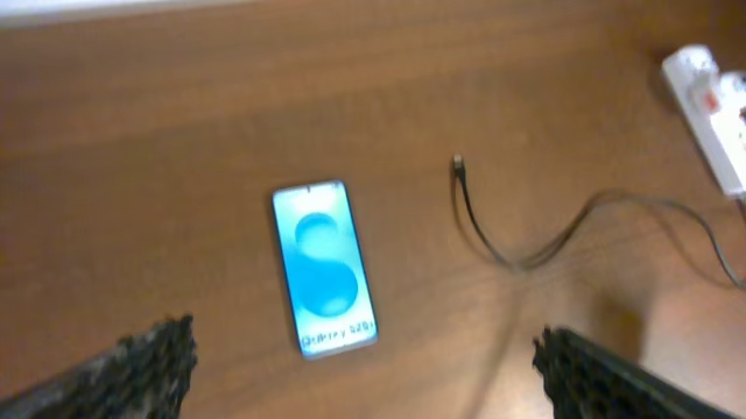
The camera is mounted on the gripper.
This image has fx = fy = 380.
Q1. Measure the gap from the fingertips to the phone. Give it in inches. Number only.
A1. 10.9

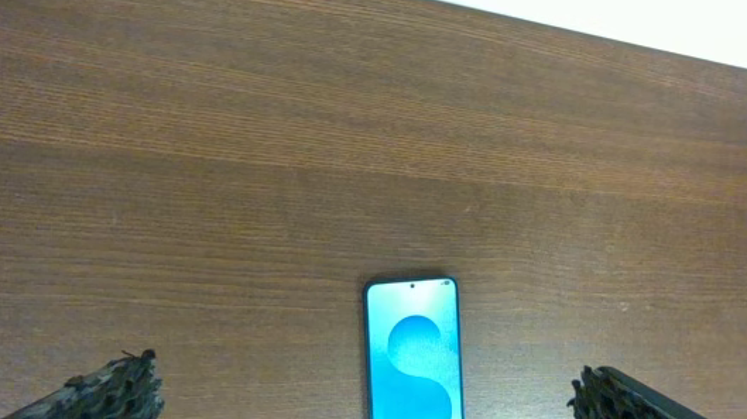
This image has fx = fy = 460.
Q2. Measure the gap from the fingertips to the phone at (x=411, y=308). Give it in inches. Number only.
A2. 10.1

